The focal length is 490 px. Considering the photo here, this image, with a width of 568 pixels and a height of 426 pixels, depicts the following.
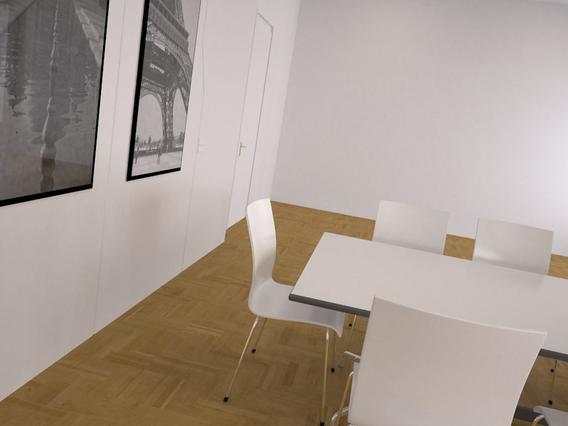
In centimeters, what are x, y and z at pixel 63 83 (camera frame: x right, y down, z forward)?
(-95, -55, 211)

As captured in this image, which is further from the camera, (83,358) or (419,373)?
(83,358)

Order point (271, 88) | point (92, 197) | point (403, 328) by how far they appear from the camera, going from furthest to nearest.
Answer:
point (271, 88), point (92, 197), point (403, 328)

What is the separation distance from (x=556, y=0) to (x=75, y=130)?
6.95 meters

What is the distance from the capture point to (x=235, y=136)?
4.87 m

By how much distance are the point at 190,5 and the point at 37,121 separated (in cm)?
161

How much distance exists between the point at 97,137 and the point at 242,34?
239 centimetres

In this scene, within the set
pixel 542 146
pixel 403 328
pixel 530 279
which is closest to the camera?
pixel 403 328

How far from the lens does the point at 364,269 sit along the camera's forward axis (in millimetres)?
2404

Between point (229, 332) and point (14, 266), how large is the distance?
56.5 inches

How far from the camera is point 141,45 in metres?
2.72

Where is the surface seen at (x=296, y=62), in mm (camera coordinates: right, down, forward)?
(199, -2336, 7640)

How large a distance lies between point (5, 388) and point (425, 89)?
263 inches

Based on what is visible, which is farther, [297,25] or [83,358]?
[297,25]

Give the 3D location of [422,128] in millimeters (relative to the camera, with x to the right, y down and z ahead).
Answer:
(2098, -1277, 7449)

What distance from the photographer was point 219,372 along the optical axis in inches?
105

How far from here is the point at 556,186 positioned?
7.23 meters

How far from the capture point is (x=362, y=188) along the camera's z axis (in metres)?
7.77

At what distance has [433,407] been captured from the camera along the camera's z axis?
59.1 inches

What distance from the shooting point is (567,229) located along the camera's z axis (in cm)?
730

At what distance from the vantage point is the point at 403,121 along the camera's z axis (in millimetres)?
7486

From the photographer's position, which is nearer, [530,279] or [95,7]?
[95,7]

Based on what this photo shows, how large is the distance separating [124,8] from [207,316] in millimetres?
1940
